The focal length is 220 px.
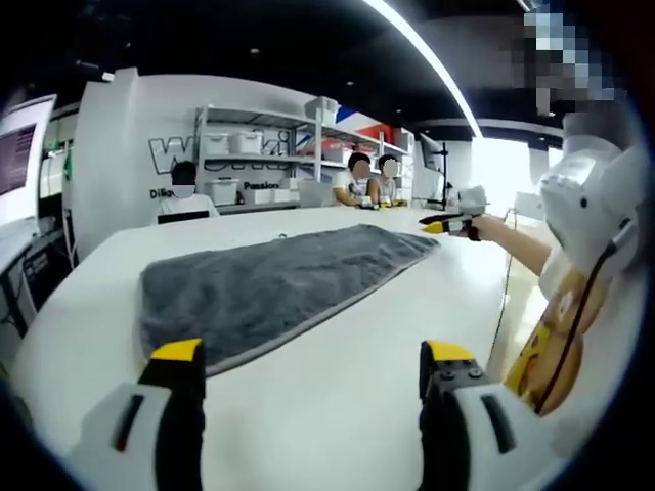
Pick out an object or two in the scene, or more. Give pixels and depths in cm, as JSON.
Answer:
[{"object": "grey towel", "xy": [271, 286], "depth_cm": 29.6}, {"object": "white tabletop", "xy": [339, 409], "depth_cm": 12.7}]

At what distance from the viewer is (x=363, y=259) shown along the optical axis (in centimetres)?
42.2

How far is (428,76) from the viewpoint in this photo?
9.203ft

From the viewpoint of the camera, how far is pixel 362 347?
200 mm

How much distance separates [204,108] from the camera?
1.91 meters

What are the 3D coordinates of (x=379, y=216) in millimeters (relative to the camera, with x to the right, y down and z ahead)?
(324, -183, 1235)

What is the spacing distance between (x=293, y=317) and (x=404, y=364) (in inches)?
5.21

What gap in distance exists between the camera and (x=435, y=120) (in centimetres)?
442.6

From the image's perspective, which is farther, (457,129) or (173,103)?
(457,129)

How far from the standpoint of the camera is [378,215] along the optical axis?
1.28 m

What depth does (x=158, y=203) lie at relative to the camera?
6.481ft

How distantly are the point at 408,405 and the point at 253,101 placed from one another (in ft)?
11.03

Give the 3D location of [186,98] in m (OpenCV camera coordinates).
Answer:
(-1.713, -1.857, 1.800)

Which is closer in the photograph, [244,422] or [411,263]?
[244,422]

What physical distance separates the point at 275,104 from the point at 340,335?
341.4cm

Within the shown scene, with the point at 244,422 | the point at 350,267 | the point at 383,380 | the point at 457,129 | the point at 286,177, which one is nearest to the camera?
the point at 244,422

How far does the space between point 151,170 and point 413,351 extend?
2.86 metres

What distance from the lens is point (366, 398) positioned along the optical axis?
13.7cm
